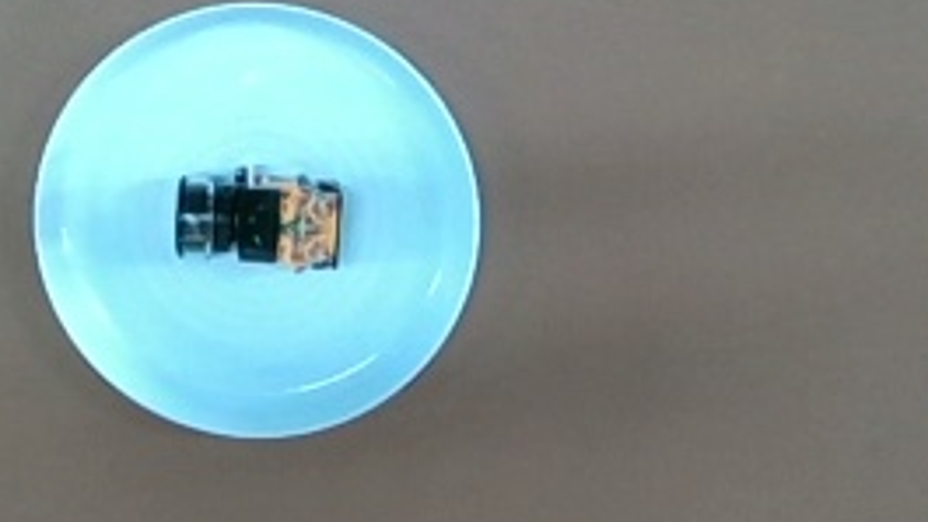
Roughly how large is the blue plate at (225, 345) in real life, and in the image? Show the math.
Real size ≈ 18.4 cm
Opposite edges: (36, 220), (478, 220)
Size in the image = 478 - 36 = 442 px
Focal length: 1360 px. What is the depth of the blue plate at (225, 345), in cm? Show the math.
Depth = focal length · real size / size in the image = 1360 · 18.4 / 442 = 56.6 cm
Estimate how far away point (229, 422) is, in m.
0.590
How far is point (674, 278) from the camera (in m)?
0.595
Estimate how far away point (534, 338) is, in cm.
59.9
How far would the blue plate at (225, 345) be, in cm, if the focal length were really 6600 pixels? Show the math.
Depth = focal length · real size / size in the image = 6600 · 18.4 / 442 = 274.8 cm
